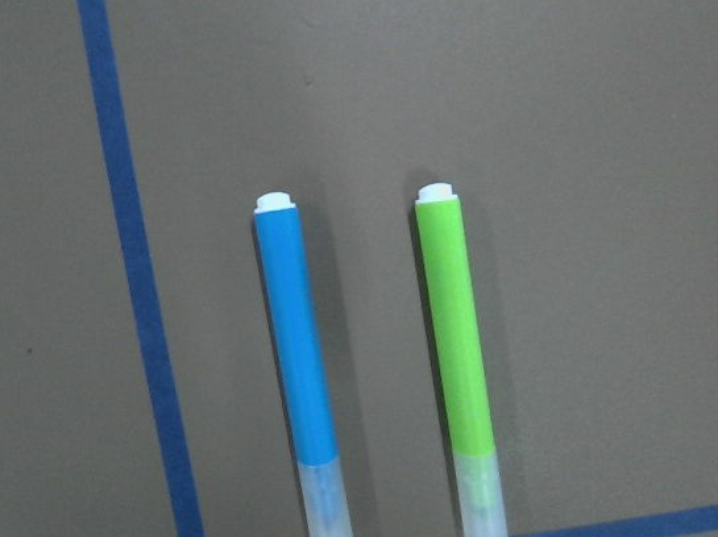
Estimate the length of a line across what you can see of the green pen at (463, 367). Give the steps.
Physical size ≈ 1.5 cm
Endpoints: (440, 371), (483, 365)
Size in pixels = √((483 - 440)² + (371 - 365)²) = 43 px
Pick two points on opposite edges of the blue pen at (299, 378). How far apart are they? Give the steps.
Physical size ≈ 1.7 cm
Endpoints: (279, 382), (326, 374)
Size in pixels = √((326 - 279)² + (382 - 374)²) = 48 px
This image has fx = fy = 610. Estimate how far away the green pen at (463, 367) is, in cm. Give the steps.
Depth = focal length × physical size / size in pixels = 610 × 1.5 / 43 = 21.3 cm
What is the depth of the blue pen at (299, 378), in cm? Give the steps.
Depth = focal length × physical size / size in pixels = 610 × 1.7 / 48 = 21.6 cm
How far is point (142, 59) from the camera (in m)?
0.221
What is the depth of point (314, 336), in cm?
21.3
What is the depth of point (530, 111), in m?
0.222
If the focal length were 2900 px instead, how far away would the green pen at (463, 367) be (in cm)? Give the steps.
Depth = focal length × physical size / size in pixels = 2900 × 1.5 / 43 = 101.2 cm
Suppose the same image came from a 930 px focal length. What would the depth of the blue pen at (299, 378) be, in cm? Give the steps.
Depth = focal length × physical size / size in pixels = 930 × 1.7 / 48 = 32.9 cm
